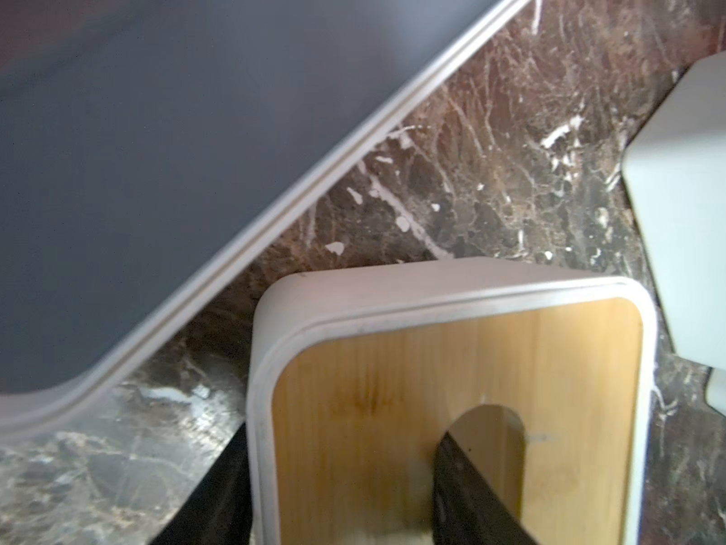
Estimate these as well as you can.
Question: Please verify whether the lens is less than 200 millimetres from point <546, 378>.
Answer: Yes.

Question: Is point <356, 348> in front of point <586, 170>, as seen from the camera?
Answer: Yes.

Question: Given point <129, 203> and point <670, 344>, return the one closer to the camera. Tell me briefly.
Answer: Point <129, 203>, by the look of it.

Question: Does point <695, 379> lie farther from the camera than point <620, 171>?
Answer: Yes.

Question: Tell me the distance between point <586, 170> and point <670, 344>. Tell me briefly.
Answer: 199 millimetres or so.

